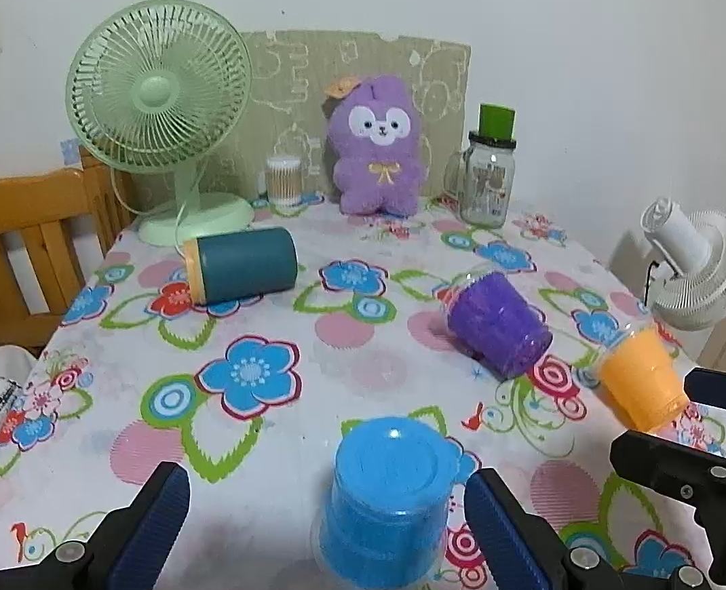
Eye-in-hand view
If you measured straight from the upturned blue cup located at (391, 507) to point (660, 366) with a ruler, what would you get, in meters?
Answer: 0.263
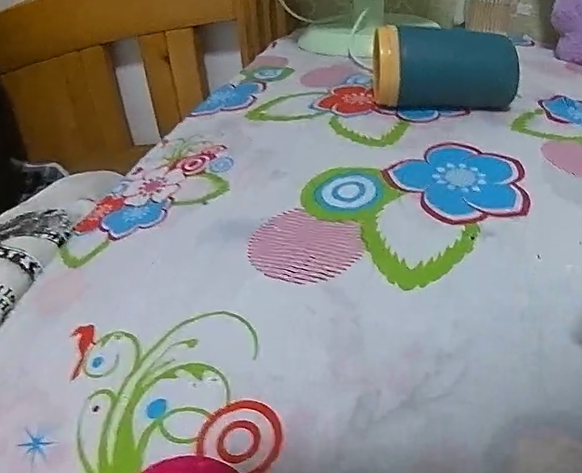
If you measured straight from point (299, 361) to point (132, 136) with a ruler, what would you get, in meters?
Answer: 0.756
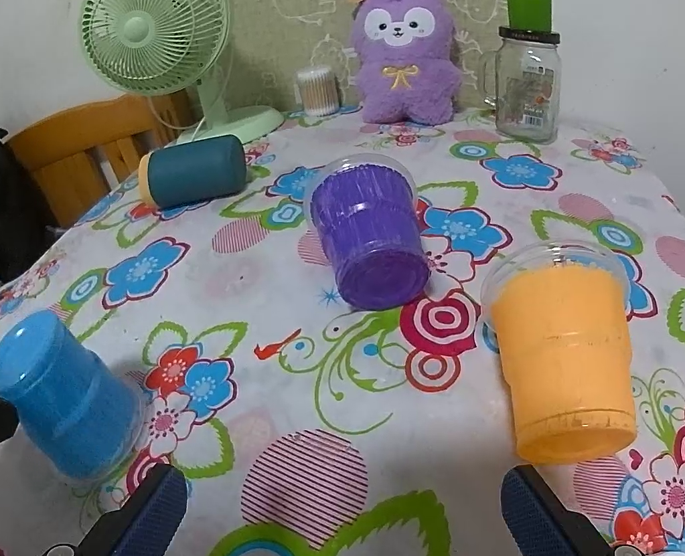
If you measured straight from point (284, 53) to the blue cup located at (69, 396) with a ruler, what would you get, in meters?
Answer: 0.611
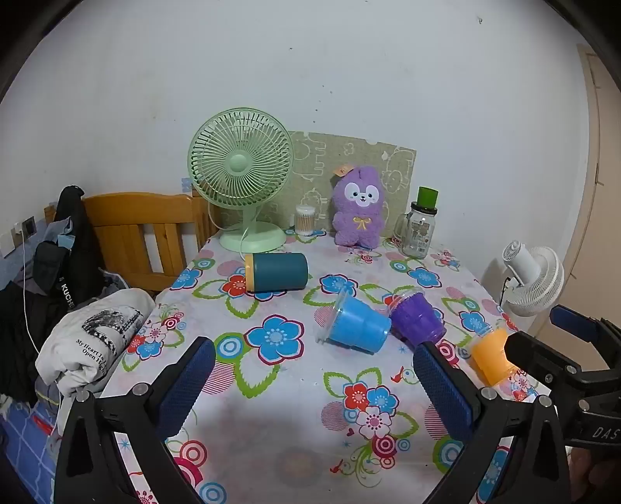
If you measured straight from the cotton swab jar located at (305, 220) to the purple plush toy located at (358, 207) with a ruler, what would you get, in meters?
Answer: 0.153
